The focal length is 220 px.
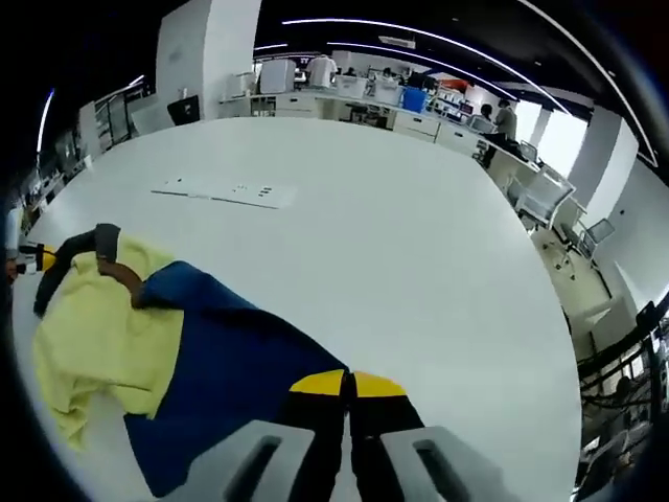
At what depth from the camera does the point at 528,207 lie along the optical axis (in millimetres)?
1361

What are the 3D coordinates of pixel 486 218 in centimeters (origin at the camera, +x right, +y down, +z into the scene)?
(26.0, -9.3, 33.8)

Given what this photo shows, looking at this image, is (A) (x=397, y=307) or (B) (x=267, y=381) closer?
(B) (x=267, y=381)

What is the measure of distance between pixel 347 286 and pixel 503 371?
0.17 metres

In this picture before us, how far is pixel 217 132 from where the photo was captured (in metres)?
0.54

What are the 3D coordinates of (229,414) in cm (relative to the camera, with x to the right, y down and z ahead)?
(-7.3, 9.2, 10.3)

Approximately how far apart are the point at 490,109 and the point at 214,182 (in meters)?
4.26

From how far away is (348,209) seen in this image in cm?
28.2

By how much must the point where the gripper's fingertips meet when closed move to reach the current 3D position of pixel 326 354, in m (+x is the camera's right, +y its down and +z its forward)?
(-0.023, 0.000, 0.007)

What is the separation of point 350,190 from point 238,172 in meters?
0.20

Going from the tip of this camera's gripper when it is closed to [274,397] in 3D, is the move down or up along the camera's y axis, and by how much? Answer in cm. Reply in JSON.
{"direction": "down", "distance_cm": 2.6}

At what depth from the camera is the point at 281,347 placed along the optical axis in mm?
137

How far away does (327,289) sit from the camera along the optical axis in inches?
7.65

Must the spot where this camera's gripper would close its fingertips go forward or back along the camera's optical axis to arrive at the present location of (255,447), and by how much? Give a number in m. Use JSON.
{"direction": "back", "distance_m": 0.082}

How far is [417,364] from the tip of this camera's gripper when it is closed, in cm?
5.8

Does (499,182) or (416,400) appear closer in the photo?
(416,400)

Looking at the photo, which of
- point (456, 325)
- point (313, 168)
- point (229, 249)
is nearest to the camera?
point (456, 325)

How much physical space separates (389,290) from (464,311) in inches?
3.22

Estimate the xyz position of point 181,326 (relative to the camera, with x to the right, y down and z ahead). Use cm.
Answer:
(-13.3, 4.7, 13.9)

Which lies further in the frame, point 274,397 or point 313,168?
point 313,168

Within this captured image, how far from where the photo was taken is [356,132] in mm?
584

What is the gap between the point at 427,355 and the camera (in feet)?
0.53

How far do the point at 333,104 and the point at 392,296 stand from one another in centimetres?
283.3

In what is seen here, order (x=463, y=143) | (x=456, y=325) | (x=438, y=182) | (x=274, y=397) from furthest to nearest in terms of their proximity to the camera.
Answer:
1. (x=463, y=143)
2. (x=438, y=182)
3. (x=456, y=325)
4. (x=274, y=397)

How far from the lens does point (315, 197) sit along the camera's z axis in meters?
0.29

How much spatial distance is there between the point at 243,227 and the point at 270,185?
0.10 metres

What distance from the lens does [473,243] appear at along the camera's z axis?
0.906 feet
